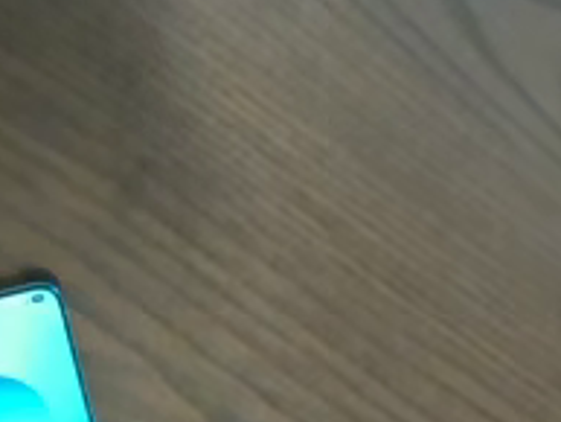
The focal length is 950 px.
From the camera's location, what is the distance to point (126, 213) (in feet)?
1.14

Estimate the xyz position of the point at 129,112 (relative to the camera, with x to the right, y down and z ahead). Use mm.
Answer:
(-58, -37, 358)

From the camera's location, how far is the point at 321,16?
42.2 centimetres

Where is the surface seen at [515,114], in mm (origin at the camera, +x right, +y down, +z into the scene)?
(111, -45, 481)

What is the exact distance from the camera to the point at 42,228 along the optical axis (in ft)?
1.08

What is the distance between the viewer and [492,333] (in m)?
0.44

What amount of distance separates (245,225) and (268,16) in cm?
9.2

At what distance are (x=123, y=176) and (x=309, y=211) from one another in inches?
3.35

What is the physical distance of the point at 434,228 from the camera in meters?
0.44

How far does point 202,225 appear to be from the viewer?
36.7cm

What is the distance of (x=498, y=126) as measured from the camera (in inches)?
18.63

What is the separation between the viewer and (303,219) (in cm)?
39.6

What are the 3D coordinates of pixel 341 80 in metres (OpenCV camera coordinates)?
(0.024, -0.056, 0.422)

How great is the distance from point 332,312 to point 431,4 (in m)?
0.16

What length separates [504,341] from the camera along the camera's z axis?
447mm
